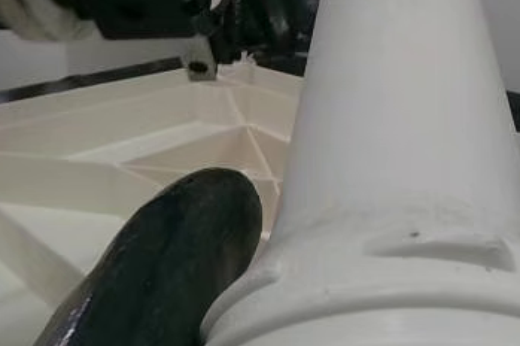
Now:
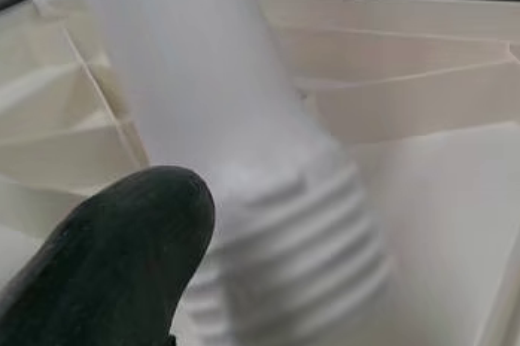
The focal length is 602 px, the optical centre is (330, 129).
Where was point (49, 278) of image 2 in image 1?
on the gripper
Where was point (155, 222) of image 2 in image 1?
on the gripper
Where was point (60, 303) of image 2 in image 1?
on the gripper
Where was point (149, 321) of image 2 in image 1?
on the gripper
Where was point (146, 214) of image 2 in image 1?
on the gripper
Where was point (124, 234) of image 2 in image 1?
on the gripper
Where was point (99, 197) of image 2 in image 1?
on the gripper
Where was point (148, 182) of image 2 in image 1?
on the gripper
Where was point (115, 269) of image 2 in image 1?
on the gripper
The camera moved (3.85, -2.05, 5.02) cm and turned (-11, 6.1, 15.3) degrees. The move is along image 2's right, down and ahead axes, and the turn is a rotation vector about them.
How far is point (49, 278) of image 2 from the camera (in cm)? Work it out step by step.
Same point in image 1: it moves with the camera, so can't triangulate
Depth by eye ≈ 6.5 cm
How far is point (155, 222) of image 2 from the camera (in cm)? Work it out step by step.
Same point in image 1: it moves with the camera, so can't triangulate
Depth by eye ≈ 8.1 cm
